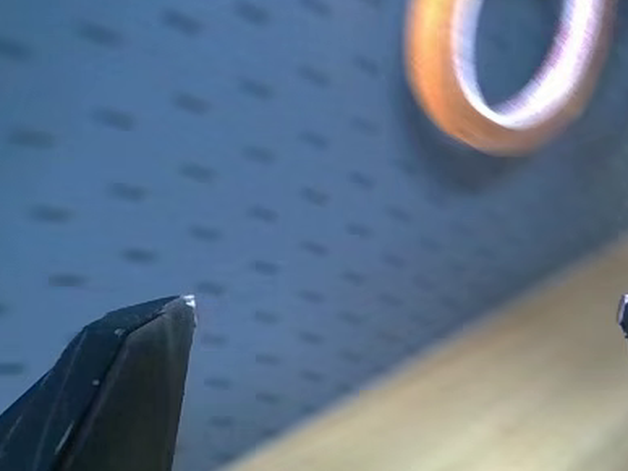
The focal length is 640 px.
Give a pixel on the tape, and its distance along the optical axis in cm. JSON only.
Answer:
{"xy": [431, 18], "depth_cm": 22.7}

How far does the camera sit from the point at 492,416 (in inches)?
12.76

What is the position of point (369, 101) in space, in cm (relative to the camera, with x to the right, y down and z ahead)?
(2.2, -5.3, 25.5)

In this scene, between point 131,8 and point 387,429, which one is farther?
point 387,429

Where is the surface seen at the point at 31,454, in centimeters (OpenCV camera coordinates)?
(-2.8, 2.2, 6.4)

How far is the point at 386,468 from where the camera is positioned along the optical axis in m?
0.299

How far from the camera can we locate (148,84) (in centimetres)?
19.7

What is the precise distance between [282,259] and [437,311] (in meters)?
0.127

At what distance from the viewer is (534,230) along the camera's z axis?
1.255 feet

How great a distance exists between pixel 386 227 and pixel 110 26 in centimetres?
15.5

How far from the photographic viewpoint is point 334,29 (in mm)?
229

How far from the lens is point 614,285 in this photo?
423mm

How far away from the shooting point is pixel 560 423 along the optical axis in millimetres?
320

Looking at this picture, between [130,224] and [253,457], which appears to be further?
[253,457]

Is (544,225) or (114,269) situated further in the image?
(544,225)

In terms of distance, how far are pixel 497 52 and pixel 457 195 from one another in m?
0.071

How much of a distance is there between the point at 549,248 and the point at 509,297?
0.042 meters

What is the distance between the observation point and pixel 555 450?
30.5 centimetres
